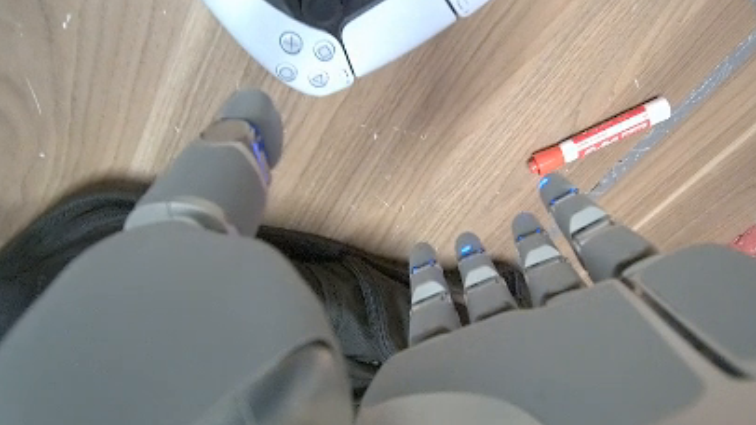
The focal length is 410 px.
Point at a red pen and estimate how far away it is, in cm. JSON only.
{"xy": [639, 118], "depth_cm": 34.6}
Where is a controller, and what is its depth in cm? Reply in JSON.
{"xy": [328, 6], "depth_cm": 19.8}
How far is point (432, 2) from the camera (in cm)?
21.3
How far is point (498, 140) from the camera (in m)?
0.344
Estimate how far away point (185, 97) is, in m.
0.259
